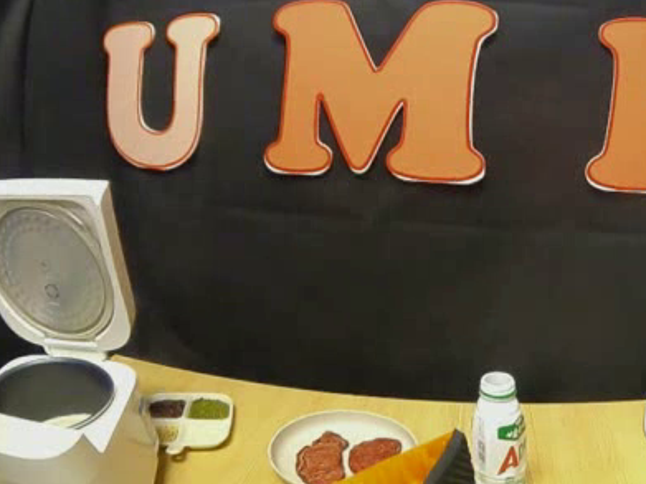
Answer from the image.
(1) Answer this for the image: the small divided dish located at <192, 415> closer to the camera than the plate located at <342, 453>?
Solution: no
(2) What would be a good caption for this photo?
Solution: An open rice cooker, a sectioned dish, a plate of food and a white bottle sit in front of a black cloth with big orange letters.
(3) Can you tell how far the small white bottle located at <499, 438> is from the camera?
Solution: 19.2 in
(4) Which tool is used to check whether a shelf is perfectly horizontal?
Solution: A spirit level
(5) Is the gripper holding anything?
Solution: The orange and black part at the bottom edge doesn't appear to be holding anything in view.
(6) What's the camera's distance to pixel <476, 106>?
Solution: 28.0 in
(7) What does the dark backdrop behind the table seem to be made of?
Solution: It seems to be made of black fabric.
